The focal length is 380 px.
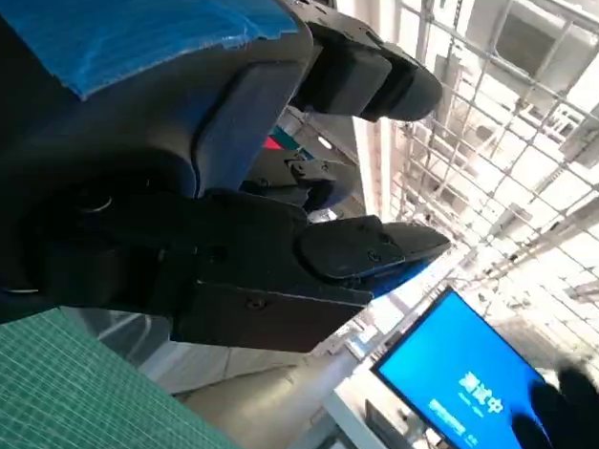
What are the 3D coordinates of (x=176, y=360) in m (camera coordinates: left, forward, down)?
(0.532, 1.601, 0.588)

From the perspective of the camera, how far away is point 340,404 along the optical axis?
1.00 metres

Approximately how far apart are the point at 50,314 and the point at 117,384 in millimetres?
99

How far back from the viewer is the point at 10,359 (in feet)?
0.96

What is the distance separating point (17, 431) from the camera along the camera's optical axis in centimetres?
25.2

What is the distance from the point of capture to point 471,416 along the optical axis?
108.6cm

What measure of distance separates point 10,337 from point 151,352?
52.71 inches

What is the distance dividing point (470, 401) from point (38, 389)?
1140mm

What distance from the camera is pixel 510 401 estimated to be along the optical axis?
3.602ft

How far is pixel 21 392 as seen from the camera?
10.90 inches

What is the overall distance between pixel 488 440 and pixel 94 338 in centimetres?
114.5

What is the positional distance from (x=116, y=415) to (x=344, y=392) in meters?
0.86

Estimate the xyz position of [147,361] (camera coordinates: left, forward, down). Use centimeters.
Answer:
(62.4, 151.9, 56.4)

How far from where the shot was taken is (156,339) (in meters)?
1.52

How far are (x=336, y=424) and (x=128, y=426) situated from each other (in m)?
0.86

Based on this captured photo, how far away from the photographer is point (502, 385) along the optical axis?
1.10m

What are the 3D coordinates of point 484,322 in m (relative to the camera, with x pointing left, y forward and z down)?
(-0.565, 1.134, 0.299)

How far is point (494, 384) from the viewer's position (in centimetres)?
110.4
